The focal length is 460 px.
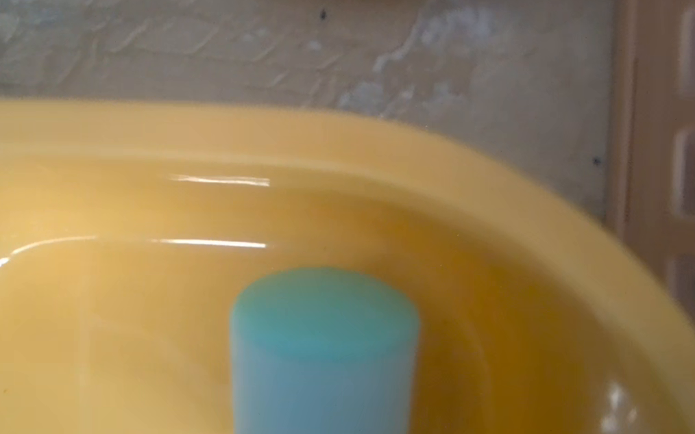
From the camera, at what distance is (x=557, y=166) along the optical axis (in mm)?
113

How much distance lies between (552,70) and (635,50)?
0.053 feet

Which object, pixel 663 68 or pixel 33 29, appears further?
pixel 33 29

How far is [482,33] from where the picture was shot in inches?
4.44

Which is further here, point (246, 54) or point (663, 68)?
point (246, 54)

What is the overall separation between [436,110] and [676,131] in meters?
0.05

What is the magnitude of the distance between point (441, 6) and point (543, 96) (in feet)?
0.10

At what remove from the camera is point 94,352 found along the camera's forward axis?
0.11 m

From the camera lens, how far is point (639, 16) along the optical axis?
102mm

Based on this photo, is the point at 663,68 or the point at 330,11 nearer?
the point at 663,68

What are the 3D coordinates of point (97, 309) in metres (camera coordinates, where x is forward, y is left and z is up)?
(0.109, 0.061, -0.021)

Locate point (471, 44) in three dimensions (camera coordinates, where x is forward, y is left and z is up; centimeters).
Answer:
(11.3, -2.9, 3.8)

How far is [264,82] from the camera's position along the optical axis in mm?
115

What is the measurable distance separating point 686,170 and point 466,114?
44 millimetres

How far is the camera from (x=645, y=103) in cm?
9.9

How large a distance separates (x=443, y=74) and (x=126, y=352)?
0.10m

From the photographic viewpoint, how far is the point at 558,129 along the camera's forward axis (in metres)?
0.11

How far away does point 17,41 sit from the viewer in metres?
0.12

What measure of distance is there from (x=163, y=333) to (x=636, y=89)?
0.12m

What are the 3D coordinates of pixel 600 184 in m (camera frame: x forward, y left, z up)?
(0.112, -0.058, 0.007)

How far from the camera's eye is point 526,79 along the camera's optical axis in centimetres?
11.3
